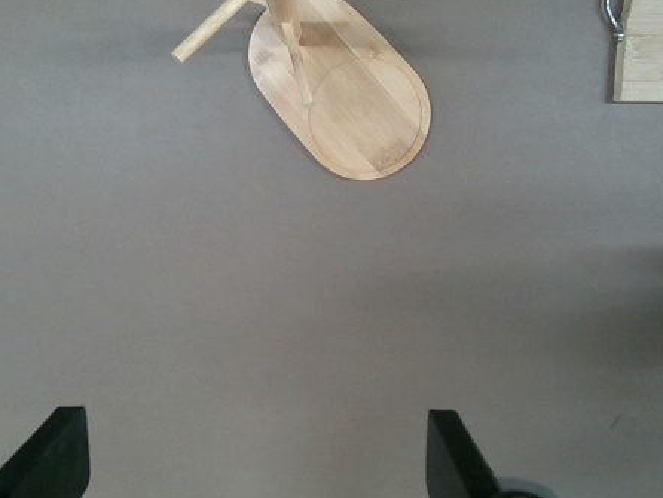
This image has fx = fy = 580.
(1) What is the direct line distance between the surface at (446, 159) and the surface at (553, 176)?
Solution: 11.7 cm
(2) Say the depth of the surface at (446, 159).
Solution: 62.9 cm
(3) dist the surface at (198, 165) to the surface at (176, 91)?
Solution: 8.3 cm
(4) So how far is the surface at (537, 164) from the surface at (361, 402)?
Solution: 32.9 cm
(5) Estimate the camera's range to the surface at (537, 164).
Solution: 63.3 cm
